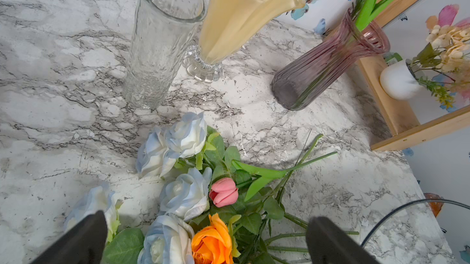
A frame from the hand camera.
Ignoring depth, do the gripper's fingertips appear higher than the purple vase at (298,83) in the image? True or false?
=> false
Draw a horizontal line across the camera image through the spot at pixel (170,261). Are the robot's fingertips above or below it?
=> above
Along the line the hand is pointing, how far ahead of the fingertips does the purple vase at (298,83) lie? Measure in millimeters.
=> 358 millimeters
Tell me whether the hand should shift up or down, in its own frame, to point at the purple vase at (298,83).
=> down
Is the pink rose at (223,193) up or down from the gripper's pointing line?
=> down
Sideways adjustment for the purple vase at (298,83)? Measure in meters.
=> 0.19 meters to the right
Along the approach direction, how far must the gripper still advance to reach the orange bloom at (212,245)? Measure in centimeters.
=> 9 centimeters
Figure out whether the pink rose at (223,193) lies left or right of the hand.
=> right
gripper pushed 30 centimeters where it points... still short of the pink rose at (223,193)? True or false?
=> false
